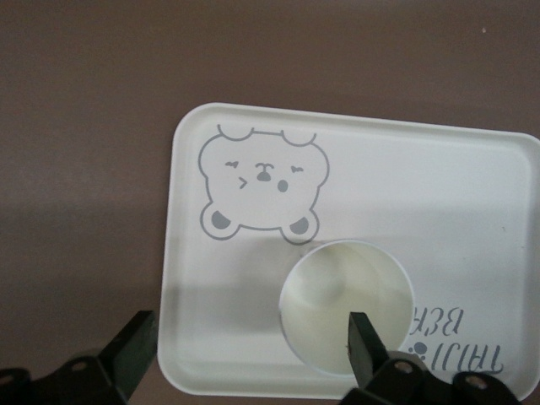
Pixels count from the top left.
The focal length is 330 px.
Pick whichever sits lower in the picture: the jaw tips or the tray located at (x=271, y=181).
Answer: the jaw tips
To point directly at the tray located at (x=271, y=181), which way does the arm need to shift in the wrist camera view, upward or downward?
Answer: up
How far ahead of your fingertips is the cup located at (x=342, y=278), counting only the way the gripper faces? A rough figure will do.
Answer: 99 mm
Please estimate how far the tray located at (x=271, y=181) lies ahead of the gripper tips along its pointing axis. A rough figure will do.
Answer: 103 mm
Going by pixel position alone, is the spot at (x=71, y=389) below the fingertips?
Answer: yes
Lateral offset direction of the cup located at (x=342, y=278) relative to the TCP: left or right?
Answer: right
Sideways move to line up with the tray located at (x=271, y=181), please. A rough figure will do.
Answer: right: 9 mm
